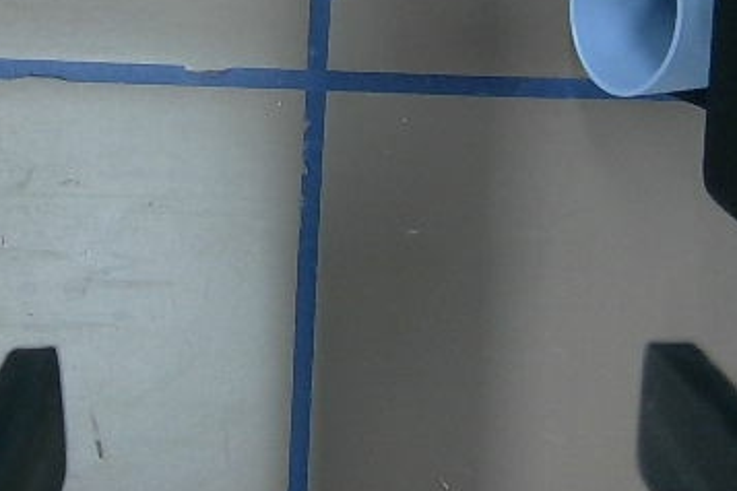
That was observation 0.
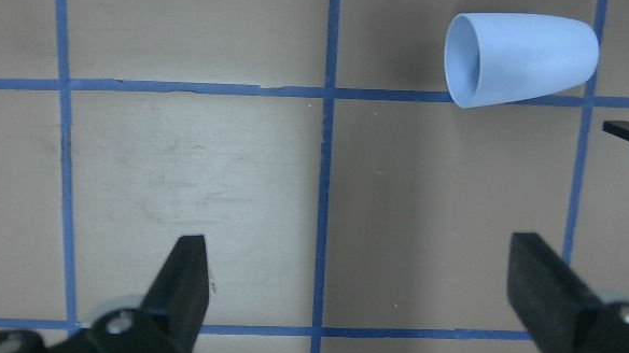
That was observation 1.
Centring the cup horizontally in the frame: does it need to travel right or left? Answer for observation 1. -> left
